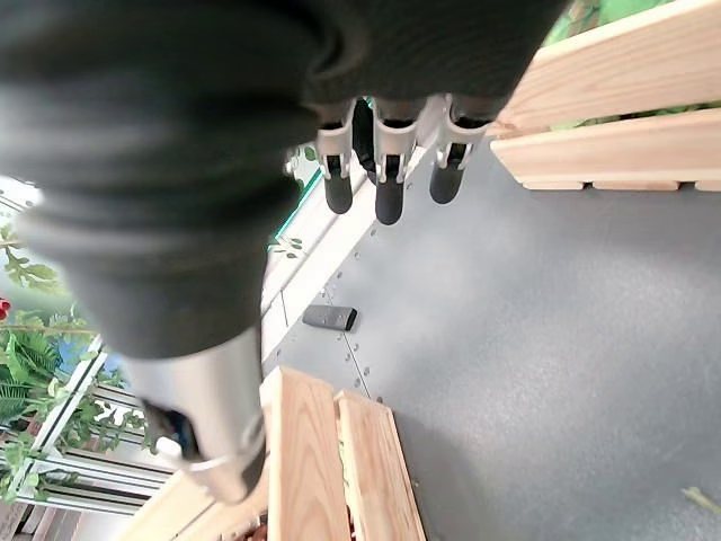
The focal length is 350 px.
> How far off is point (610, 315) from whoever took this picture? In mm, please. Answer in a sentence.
From the viewpoint of this photo, point (610, 315) is 251 millimeters away.
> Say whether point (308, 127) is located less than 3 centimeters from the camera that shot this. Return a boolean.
False
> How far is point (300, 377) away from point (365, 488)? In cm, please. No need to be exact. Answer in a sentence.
The distance of point (300, 377) from point (365, 488) is about 10 centimeters.
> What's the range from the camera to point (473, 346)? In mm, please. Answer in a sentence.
Measured from the camera, point (473, 346) is 325 millimeters away.
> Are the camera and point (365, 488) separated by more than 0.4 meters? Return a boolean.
False
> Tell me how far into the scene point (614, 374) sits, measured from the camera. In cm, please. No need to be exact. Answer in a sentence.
Relative to the camera, point (614, 374) sits at a depth of 23 centimeters.
